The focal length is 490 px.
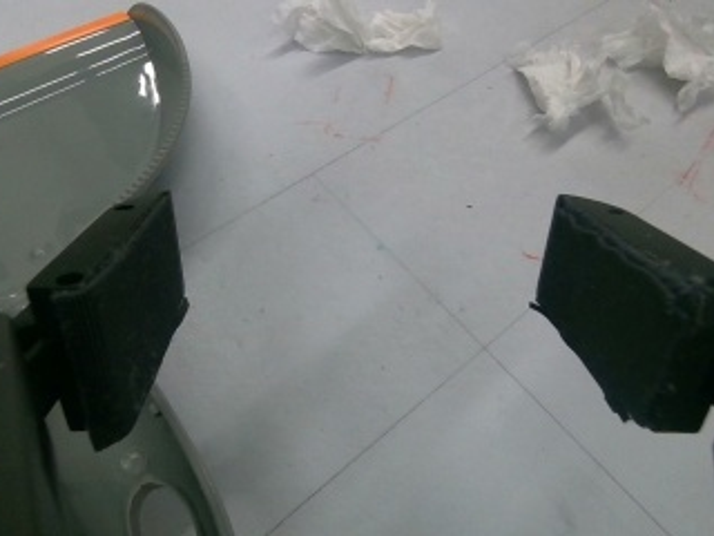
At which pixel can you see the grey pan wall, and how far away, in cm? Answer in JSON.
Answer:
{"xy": [3, 168], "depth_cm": 18.5}

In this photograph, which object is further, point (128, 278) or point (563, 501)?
point (563, 501)

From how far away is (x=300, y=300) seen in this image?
165 mm

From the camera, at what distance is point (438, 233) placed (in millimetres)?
182

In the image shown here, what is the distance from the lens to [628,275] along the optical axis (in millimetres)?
82

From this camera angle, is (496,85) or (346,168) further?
(496,85)

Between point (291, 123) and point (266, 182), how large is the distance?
0.110 feet

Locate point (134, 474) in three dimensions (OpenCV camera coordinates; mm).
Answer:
(-53, 49, 112)

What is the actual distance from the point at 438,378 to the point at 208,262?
0.088 metres

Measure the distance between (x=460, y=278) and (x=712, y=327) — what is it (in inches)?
3.98

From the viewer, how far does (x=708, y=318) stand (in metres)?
0.072

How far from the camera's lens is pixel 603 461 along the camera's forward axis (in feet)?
0.470

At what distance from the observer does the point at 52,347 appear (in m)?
0.071

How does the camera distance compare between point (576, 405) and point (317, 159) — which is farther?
point (317, 159)

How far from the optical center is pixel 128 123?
20.0cm

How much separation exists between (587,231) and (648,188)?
0.426 ft

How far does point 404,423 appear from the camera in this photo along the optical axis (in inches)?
5.75

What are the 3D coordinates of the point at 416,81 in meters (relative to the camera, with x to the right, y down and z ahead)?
(0.027, -0.086, 0.224)
